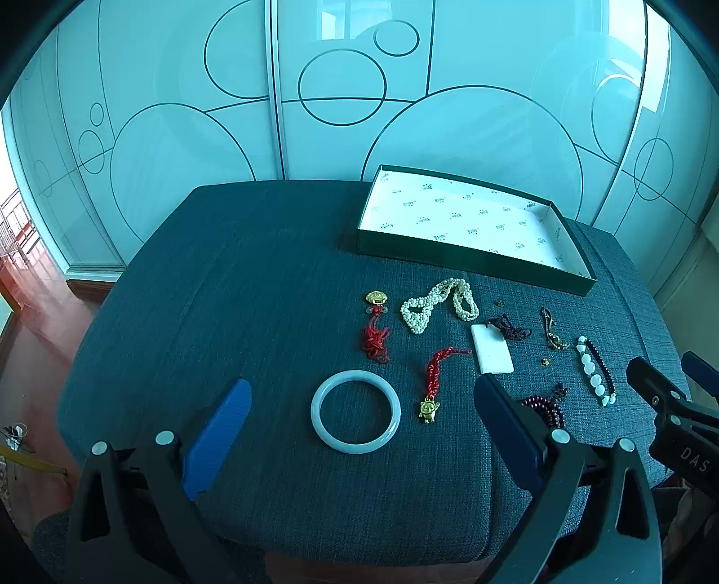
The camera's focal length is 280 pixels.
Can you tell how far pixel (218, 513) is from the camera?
Somewhere near 14.0 cm.
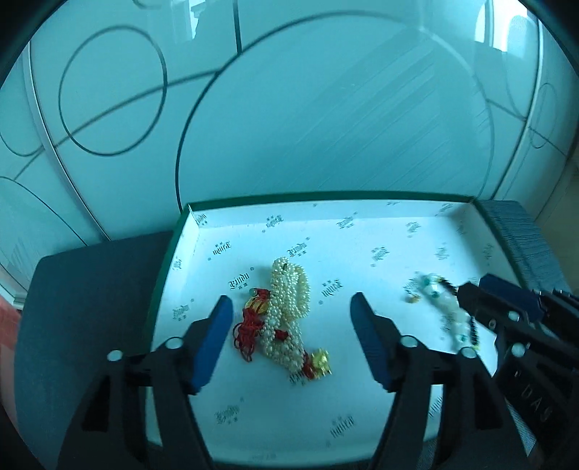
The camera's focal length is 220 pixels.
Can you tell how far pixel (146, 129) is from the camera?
Somewhere near 16.4 cm.
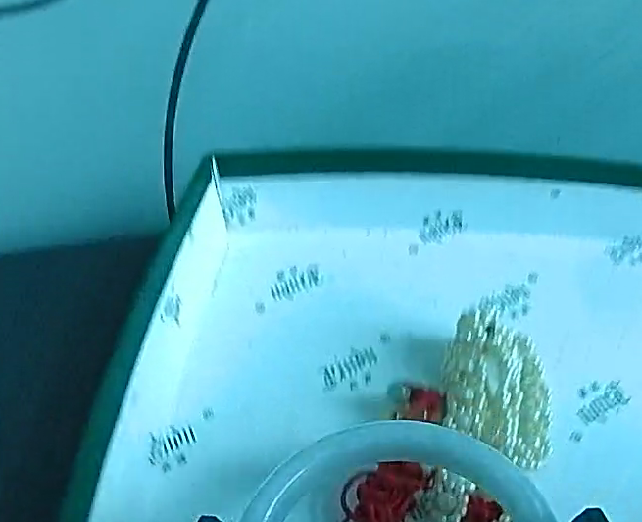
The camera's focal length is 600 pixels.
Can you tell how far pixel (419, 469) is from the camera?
Somewhere near 13.5 cm.
